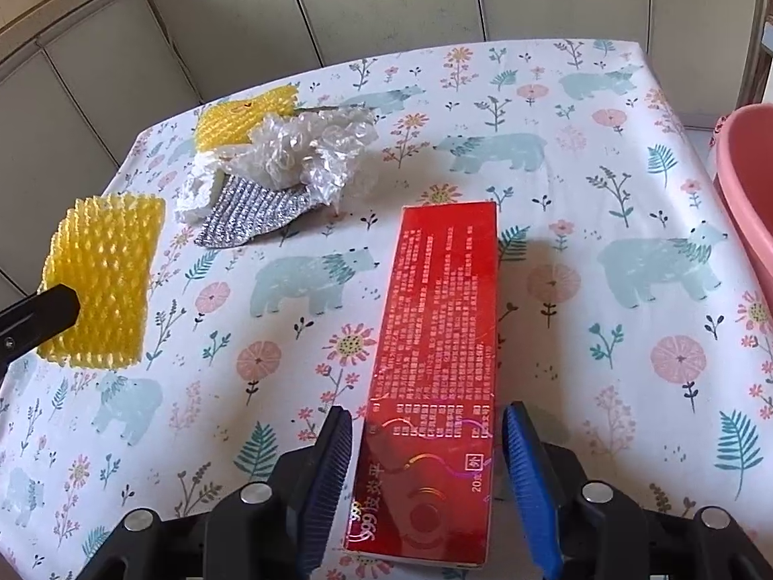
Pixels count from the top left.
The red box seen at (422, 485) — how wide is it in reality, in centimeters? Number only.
3.8

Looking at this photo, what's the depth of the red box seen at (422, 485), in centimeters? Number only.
10.6

